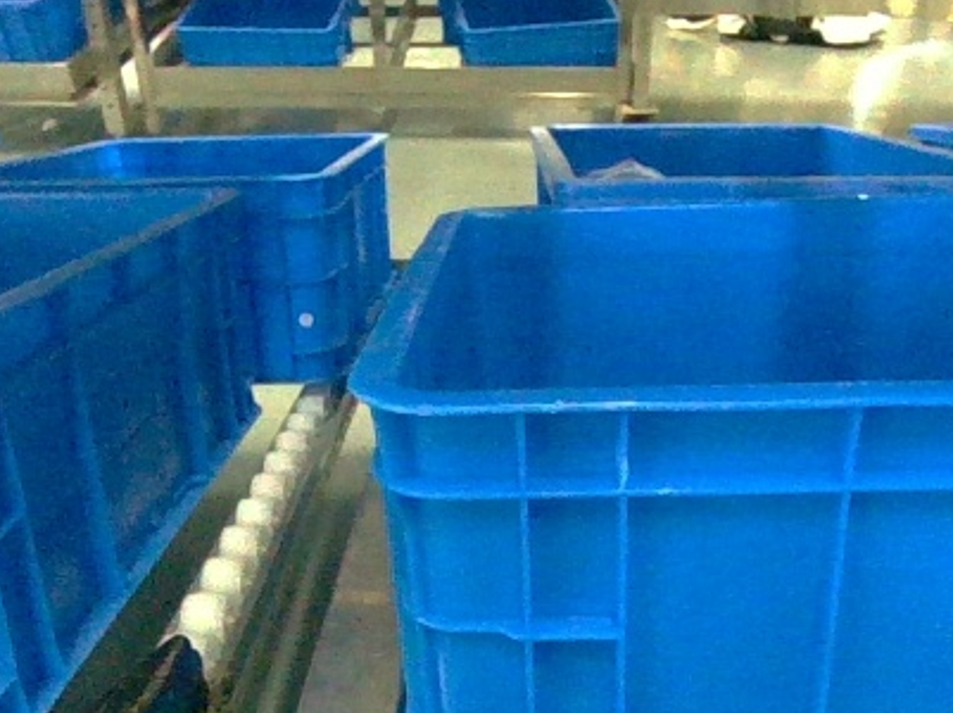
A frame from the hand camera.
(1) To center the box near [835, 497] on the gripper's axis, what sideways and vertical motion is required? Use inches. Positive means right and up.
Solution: (3.2, -3.3)
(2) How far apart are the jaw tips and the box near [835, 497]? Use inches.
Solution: 7.6
